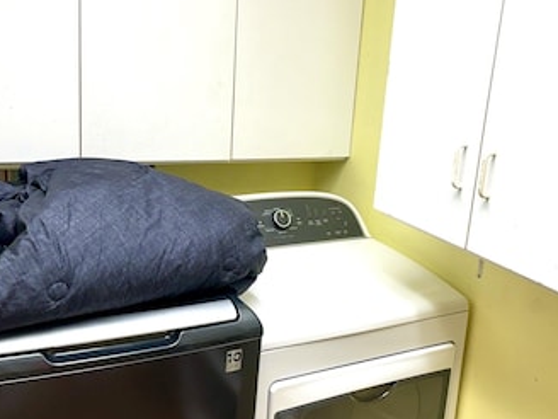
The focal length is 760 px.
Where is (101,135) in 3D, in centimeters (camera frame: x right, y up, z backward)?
(-49, 20, -218)

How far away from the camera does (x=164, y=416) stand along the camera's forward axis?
167cm

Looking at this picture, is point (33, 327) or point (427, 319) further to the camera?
point (427, 319)

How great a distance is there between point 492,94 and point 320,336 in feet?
2.32

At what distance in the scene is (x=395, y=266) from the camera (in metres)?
2.26

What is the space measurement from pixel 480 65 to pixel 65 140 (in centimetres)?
114

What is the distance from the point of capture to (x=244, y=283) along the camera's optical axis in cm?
180

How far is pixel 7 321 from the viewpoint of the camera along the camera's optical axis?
1.46 m

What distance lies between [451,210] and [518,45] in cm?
41

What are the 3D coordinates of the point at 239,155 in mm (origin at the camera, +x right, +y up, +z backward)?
(-120, 165, -2394)

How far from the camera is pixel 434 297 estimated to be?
2084 millimetres

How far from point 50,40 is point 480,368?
1466mm

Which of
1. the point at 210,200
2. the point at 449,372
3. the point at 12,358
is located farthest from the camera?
the point at 449,372

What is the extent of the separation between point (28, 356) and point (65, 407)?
0.14 metres

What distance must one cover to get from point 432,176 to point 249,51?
778 millimetres

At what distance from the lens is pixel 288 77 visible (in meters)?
2.40

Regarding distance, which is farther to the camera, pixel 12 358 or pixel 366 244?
pixel 366 244

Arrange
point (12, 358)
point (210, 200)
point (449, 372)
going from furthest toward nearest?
point (449, 372) > point (210, 200) > point (12, 358)

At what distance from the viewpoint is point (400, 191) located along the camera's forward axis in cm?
193

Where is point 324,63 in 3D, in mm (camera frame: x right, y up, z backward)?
(148, 466, -2450)

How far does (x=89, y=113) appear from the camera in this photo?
7.05ft

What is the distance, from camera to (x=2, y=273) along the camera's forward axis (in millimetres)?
1436

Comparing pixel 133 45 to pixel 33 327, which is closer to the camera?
pixel 33 327
